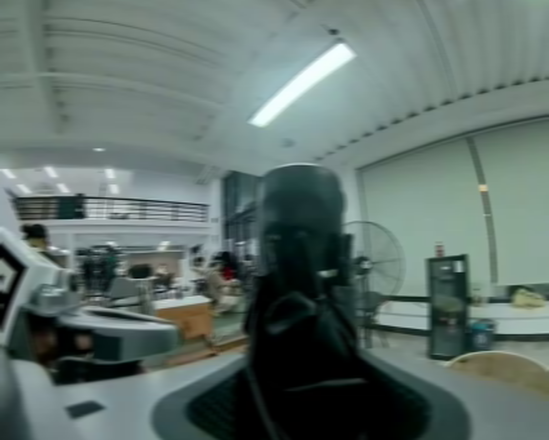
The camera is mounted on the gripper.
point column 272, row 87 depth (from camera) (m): 1.90
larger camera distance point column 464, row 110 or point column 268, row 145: point column 268, row 145
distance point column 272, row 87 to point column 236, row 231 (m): 5.00
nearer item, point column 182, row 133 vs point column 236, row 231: point column 182, row 133
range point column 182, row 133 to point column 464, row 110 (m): 3.60
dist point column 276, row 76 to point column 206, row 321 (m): 2.66
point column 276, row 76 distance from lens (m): 1.77
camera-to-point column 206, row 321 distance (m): 2.00
